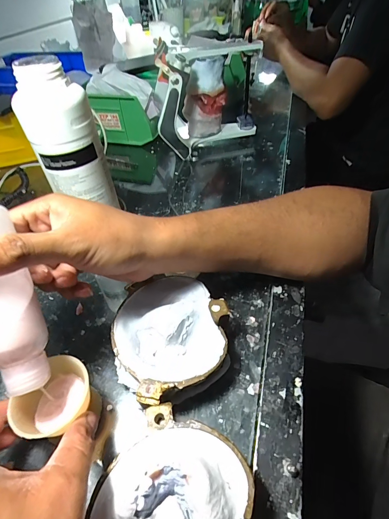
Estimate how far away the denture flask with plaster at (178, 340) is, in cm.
25.5
